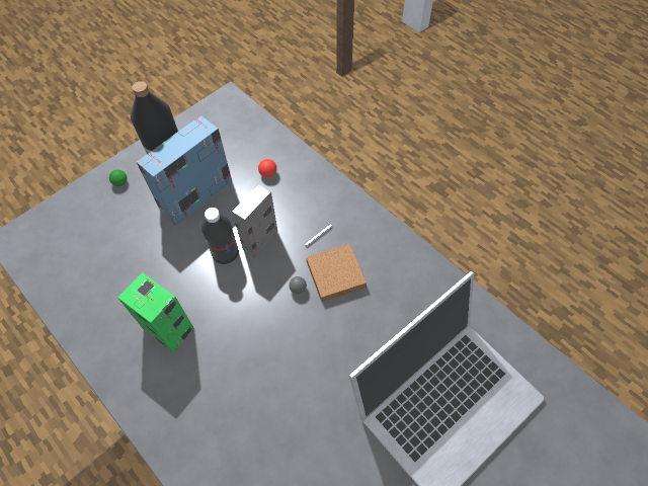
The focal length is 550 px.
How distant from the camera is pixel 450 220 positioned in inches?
93.27

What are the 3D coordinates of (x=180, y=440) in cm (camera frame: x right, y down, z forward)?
(-28.2, 39.0, 107.8)

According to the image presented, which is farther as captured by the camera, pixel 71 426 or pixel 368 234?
pixel 71 426

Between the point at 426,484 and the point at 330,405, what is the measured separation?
0.764 ft

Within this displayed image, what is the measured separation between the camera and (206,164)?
1.270 meters

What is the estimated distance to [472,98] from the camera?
2728mm

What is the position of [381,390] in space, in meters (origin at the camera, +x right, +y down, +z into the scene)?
(0.110, 0.283, 1.051)

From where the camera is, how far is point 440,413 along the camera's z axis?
108.5 centimetres

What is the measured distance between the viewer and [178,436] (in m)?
1.082

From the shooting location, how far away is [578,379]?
44.42 inches

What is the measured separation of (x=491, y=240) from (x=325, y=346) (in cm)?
136.4

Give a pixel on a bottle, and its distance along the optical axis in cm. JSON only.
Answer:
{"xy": [220, 237], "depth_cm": 117.6}

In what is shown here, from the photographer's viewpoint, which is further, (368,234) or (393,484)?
(368,234)

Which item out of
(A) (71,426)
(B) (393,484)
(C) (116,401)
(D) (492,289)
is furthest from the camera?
(D) (492,289)

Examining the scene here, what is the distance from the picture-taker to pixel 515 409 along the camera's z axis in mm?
1087

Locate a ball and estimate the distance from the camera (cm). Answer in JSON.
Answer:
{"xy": [298, 285], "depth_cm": 120.4}

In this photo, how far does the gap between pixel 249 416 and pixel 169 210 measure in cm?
50.4

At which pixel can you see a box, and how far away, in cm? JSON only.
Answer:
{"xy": [336, 272], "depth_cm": 123.0}

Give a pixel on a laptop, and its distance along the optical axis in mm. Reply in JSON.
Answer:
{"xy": [441, 394], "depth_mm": 1105}

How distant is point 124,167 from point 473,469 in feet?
3.573

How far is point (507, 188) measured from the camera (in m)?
2.448
